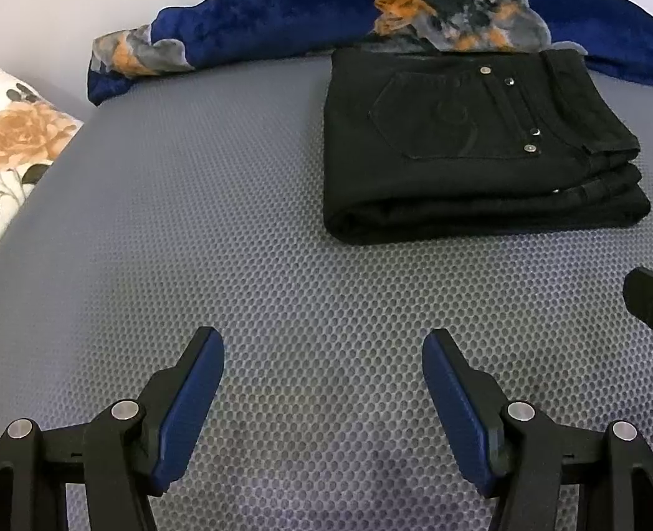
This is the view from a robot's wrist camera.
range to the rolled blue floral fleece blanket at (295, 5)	15 inches
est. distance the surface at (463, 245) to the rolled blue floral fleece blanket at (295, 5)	14 inches
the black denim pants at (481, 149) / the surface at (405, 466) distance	9 inches
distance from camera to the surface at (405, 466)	7 inches
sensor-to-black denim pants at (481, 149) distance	10 inches
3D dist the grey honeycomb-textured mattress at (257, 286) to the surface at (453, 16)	15 inches
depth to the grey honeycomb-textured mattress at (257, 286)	10 inches
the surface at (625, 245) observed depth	9 inches
